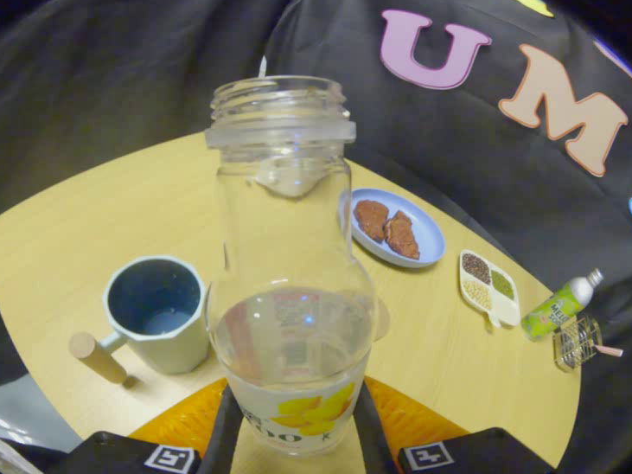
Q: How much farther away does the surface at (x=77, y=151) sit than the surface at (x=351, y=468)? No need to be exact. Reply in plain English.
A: Compared with the surface at (x=351, y=468), the surface at (x=77, y=151) is farther from the lens by 258 millimetres.
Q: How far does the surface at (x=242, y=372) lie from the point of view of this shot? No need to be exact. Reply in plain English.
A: Measured from the camera, the surface at (x=242, y=372) is 81 millimetres away.
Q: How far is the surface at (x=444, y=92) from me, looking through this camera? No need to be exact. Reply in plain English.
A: The surface at (x=444, y=92) has a depth from the camera of 587 millimetres.
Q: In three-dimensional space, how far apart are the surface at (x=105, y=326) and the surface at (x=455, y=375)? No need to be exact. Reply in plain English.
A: The straight-line distance between the surface at (x=105, y=326) and the surface at (x=455, y=375) is 424 millimetres.
